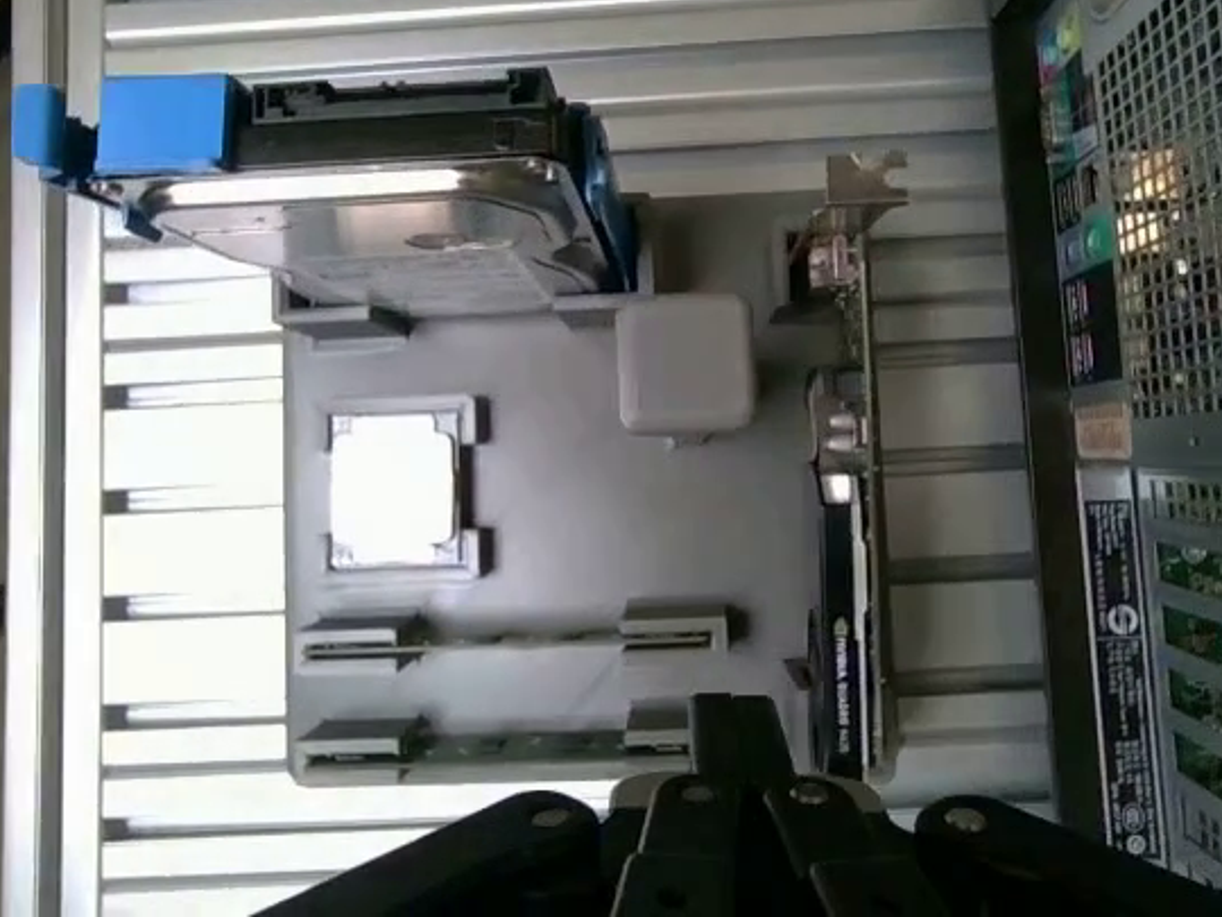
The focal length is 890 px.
The grey block near (686, 363) — how wide is it in reality (metres)? A rough figure will do. Tell me briefly. Answer: About 0.03 metres.
Which is closer to where the photo was taken from, the grey block near (686, 363) or the processor chip near (397, 492)? Tell me briefly. Answer: I'd say the grey block.
Let me know the depth of the ram near (508, 748). Give it in metres. A rough figure will do. Tell me briefly. Answer: The camera is 0.31 metres from the ram near (508, 748).
Between the grey block near (686, 363) and the ram near (508, 748), how far is it (metres)? A rough figure will do. Tell me briefly. Answer: They're about 0.19 metres apart.
